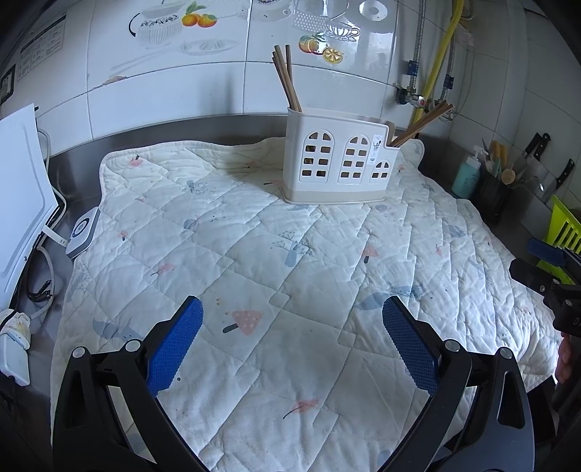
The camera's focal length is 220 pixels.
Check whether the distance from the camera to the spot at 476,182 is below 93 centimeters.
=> yes
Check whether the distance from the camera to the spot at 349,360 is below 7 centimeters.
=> no
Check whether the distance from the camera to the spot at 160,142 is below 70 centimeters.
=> yes
